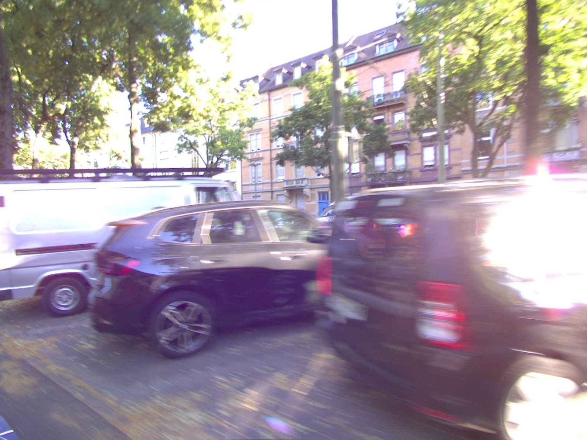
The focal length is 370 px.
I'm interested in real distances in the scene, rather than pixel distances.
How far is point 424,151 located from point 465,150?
3253 mm

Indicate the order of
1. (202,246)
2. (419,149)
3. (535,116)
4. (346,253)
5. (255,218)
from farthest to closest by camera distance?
1. (419,149)
2. (535,116)
3. (255,218)
4. (202,246)
5. (346,253)

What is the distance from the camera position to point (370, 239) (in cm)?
279

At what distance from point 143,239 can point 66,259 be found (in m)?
2.63

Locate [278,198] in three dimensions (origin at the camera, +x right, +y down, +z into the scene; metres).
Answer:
(-0.19, -0.26, 4.59)

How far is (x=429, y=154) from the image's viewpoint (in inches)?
1297

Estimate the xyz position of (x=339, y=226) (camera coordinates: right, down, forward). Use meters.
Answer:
(0.38, 0.06, 3.08)

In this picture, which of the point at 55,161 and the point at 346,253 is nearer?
the point at 346,253

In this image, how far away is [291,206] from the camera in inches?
176

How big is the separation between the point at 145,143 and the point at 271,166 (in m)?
24.8

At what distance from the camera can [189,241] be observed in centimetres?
387

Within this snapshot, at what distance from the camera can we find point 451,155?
31.9 m

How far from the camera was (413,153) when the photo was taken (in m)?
33.5

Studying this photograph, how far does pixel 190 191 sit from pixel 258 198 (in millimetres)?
2020

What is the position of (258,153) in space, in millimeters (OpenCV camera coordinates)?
(-4233, -7725, 43199)

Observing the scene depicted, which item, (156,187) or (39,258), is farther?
(156,187)

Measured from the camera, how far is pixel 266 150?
42.3m

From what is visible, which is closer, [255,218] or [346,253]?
[346,253]

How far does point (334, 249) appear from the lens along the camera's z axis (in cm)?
322

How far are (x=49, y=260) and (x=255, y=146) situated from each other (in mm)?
39239

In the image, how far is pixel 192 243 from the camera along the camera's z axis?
12.9ft

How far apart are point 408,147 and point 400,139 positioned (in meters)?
1.04

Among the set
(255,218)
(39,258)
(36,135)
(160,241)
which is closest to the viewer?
(160,241)
